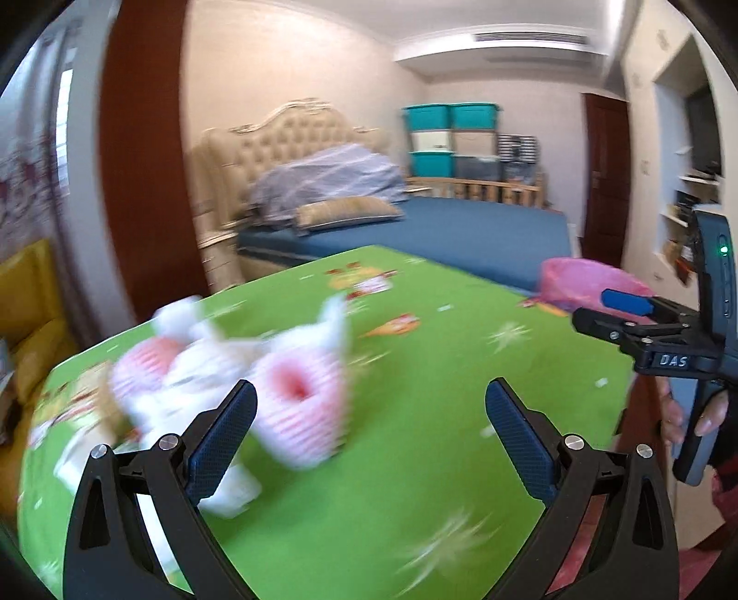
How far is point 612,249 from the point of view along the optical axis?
259.3 cm

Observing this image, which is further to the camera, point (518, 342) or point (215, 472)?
point (518, 342)

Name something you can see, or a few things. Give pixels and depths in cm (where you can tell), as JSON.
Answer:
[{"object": "dark door", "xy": [604, 171]}, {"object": "green table", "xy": [438, 439], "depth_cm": 20.7}]

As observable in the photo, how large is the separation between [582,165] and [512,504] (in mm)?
4104

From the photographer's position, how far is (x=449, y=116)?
2795 millimetres

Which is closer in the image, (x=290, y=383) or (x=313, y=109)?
(x=290, y=383)

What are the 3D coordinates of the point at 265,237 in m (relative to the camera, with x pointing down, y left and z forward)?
(-0.397, 0.617, 1.559)

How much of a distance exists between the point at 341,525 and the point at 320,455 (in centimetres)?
5.5

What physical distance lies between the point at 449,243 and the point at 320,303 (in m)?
0.815

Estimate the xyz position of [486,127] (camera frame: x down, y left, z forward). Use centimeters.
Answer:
(-201.3, -131.0, 258.1)

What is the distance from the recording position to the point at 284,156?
1.930 m

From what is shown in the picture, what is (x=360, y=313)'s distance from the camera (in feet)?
1.290

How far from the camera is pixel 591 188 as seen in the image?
99.01 inches

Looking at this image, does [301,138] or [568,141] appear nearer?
[301,138]

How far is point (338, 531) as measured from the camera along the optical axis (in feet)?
0.467

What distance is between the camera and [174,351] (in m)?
0.242

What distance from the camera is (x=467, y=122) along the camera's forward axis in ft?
8.840

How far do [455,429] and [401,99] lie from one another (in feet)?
13.037
